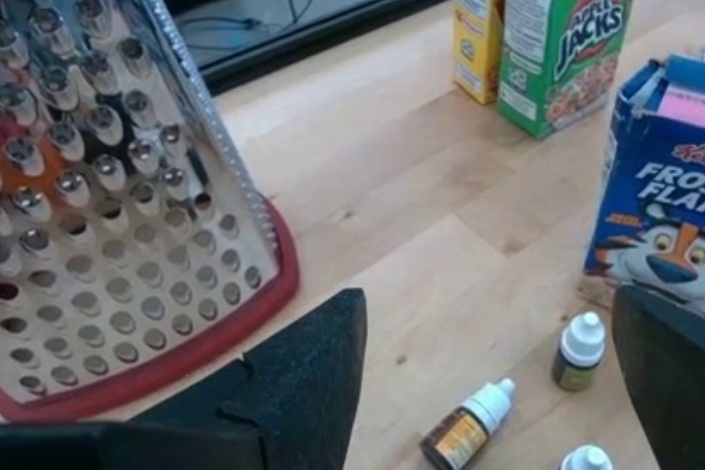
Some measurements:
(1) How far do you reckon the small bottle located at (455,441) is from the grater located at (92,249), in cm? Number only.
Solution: 16.0
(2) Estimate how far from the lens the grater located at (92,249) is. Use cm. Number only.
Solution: 21.1
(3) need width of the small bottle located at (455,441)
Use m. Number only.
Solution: 0.016
